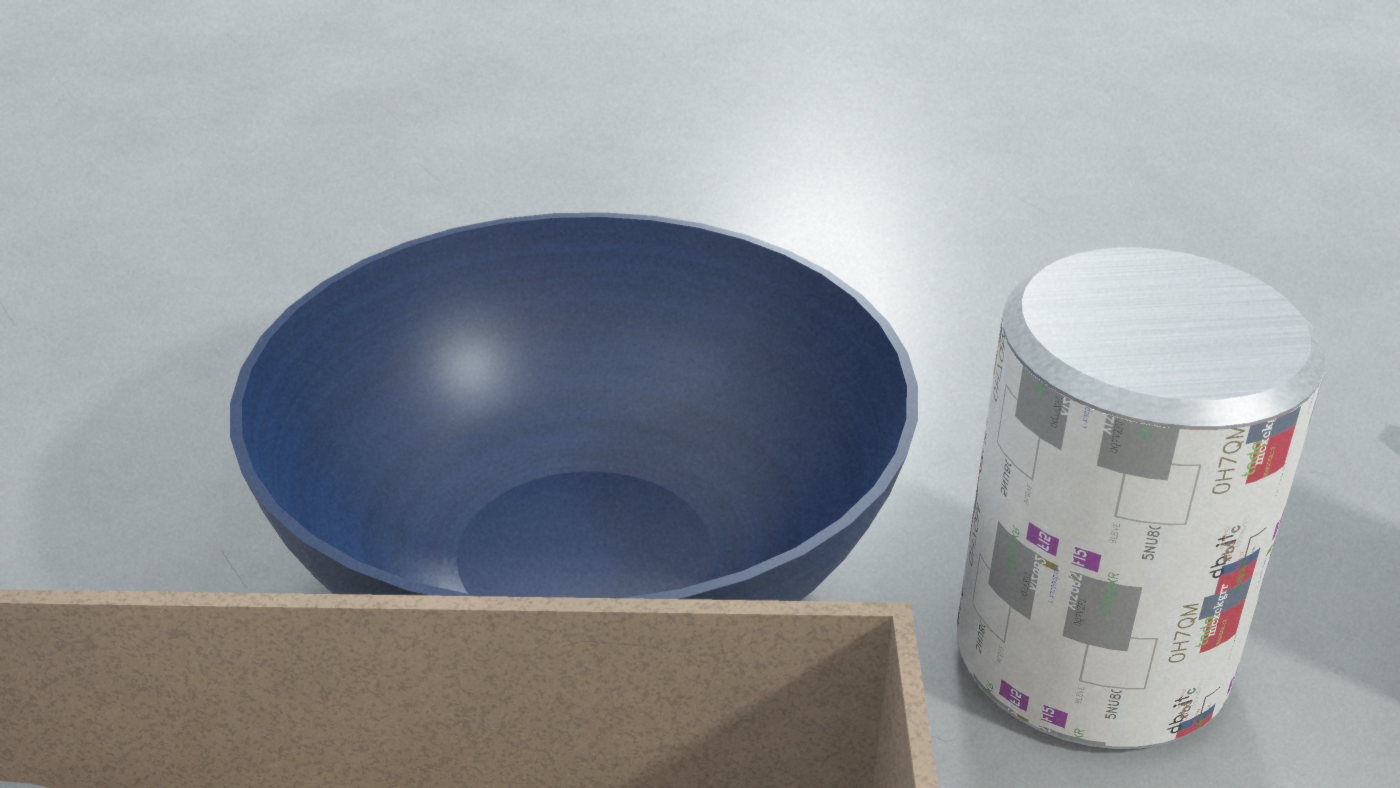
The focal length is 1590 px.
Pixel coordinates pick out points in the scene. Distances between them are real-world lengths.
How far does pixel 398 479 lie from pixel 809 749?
16.7cm

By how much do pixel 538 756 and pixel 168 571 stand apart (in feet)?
0.501

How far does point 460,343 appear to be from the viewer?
49.6 centimetres

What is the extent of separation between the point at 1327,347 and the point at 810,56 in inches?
11.86

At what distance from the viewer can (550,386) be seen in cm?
50.4

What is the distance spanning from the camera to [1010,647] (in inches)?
15.79

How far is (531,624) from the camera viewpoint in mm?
340

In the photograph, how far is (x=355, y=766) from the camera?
1.204 ft

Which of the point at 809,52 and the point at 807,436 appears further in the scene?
the point at 809,52

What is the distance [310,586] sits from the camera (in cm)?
45.4

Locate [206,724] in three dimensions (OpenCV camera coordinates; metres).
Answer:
(-0.112, 0.075, 0.359)

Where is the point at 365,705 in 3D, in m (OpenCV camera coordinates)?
(-0.075, 0.070, 0.355)

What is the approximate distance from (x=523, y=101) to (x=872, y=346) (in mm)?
318

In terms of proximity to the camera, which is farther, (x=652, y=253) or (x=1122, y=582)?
(x=652, y=253)

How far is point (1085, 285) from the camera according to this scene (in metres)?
0.383

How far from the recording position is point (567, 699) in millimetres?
354

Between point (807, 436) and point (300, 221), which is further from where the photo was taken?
point (300, 221)
